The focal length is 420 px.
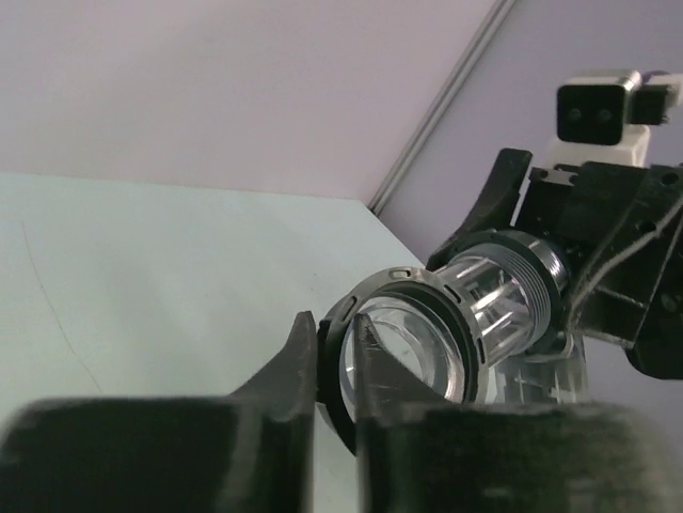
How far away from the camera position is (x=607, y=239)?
210mm

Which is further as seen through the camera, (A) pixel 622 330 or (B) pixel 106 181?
(B) pixel 106 181

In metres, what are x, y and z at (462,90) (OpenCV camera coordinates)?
(0.247, -0.368, 0.899)

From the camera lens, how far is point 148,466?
32 millimetres

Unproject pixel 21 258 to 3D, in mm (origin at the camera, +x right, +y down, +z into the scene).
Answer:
(-309, -4, 393)

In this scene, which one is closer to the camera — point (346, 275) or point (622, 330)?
point (622, 330)

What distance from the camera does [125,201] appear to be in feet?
1.779

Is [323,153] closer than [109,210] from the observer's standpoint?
No

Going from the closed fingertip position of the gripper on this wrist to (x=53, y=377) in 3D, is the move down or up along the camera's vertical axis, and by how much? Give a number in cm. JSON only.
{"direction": "down", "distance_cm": 7.4}

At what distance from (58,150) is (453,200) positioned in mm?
725

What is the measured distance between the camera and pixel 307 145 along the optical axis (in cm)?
79.6

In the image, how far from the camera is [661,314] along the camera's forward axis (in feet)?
0.763

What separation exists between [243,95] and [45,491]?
68.0 centimetres

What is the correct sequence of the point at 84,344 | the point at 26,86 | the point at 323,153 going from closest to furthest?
the point at 84,344
the point at 26,86
the point at 323,153

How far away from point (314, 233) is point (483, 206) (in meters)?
0.516

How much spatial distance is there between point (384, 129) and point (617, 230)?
74.5 centimetres

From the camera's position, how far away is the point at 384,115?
87.5 centimetres

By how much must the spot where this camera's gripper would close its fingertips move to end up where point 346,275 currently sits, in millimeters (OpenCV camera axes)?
(0, 4, 547)

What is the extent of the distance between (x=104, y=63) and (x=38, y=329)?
32.6cm

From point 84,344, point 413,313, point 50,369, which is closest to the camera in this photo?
point 413,313

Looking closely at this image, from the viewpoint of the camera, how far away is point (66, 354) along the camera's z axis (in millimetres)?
347

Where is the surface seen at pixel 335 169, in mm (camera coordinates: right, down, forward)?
(-26, -196, 893)

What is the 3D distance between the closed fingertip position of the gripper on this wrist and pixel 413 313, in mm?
27

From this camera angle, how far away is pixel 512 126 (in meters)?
0.836

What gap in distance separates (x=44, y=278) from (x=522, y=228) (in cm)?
41.6

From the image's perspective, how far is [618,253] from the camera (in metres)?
0.205

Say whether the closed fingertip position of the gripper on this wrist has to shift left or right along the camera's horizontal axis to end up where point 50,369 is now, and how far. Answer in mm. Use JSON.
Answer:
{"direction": "left", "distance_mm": 235}
